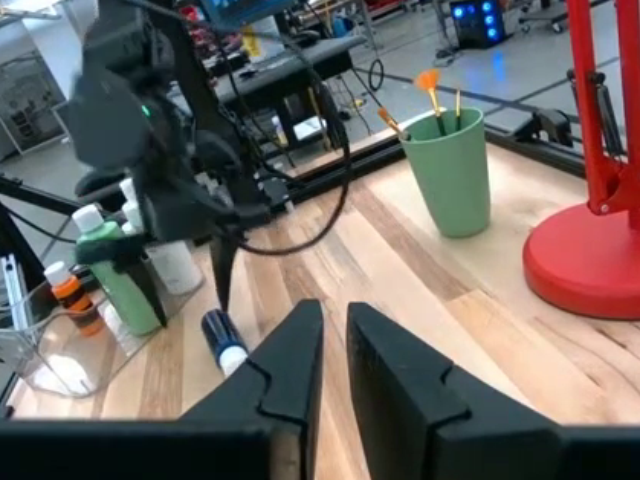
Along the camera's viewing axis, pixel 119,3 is 0.445 m out.
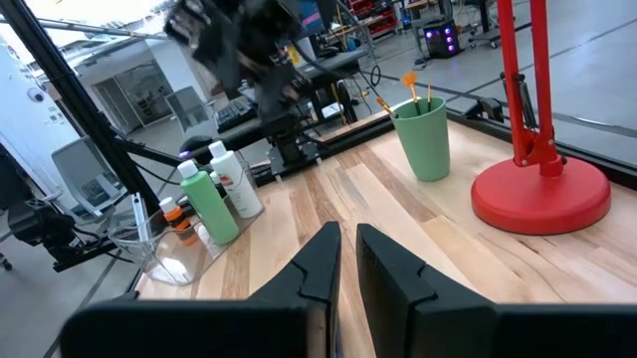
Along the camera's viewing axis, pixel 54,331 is 2.141 m out.
